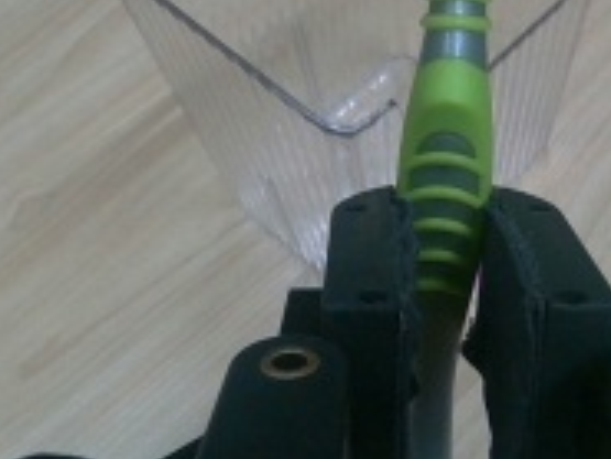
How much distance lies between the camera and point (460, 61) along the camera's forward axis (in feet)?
0.347

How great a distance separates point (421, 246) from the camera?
105 millimetres

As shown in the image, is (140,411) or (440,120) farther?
(140,411)

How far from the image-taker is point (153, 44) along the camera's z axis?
202mm

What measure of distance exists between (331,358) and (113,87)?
10.63 inches

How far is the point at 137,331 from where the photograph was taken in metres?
0.255

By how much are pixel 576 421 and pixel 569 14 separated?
0.507 ft

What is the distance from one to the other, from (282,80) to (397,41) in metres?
0.064

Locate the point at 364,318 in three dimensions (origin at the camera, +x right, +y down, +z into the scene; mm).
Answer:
(7, 10, 77)

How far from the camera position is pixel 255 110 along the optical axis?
177mm

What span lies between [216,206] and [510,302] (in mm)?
203

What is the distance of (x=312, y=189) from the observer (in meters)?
0.191

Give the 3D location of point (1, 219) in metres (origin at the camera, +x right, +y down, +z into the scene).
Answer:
(-0.117, -0.004, 0.290)

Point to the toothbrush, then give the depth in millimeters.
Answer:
[450,146], 105 millimeters

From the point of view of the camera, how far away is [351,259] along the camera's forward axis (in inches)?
3.44

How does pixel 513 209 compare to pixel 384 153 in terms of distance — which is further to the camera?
pixel 384 153

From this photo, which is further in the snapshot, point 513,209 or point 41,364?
point 41,364

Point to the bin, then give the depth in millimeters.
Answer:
(335, 31), 267 millimeters

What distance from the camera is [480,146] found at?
4.13 inches
